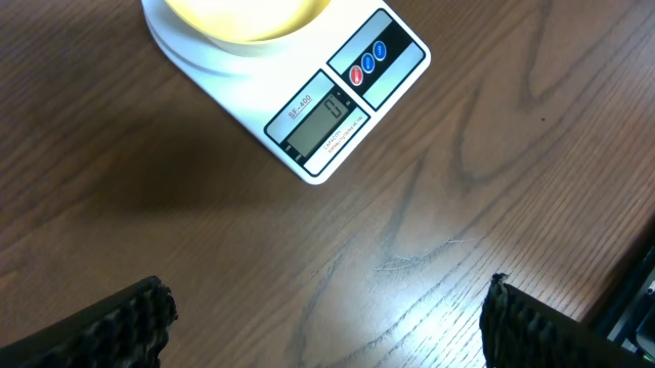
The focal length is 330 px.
Getting the TCP in line with the scale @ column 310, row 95 takes two centimetres to the left and two centimetres up.
From the lens, the scale is about twenty-six centimetres away.
The gap from the gripper tips to the display @ column 331, row 111 is around nineteen centimetres.
